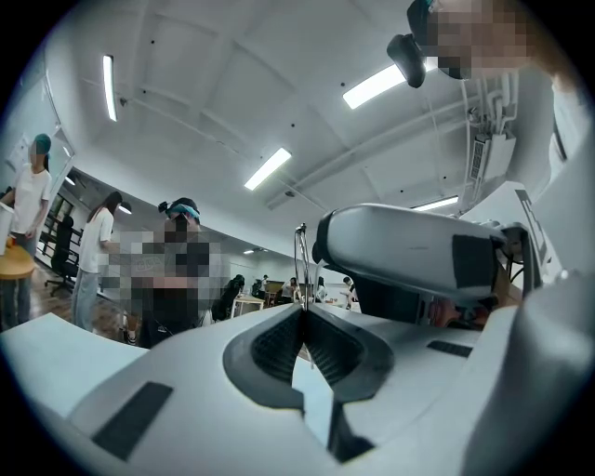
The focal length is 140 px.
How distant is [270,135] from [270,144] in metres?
0.20

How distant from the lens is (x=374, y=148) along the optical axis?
7.251 feet

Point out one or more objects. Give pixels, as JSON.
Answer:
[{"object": "glasses", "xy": [300, 244]}]

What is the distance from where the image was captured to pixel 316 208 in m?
3.91

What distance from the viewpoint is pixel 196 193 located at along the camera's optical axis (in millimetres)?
2811

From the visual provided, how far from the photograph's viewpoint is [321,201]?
12.148ft

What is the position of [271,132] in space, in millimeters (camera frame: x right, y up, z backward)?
(-528, 1930, -2256)

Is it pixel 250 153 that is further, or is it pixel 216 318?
pixel 250 153

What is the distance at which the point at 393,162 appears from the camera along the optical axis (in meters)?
2.34

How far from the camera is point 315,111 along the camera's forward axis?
6.070ft

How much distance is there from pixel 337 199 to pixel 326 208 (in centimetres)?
48.5

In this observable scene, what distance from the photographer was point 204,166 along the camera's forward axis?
9.826 feet

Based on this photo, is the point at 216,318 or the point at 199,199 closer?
the point at 216,318

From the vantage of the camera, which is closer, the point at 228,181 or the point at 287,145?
the point at 287,145

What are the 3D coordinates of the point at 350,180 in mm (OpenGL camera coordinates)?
(1132, 1247, -2980)

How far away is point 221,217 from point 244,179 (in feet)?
3.72

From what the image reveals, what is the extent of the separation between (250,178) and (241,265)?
4109mm

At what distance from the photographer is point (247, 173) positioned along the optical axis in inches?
125.37
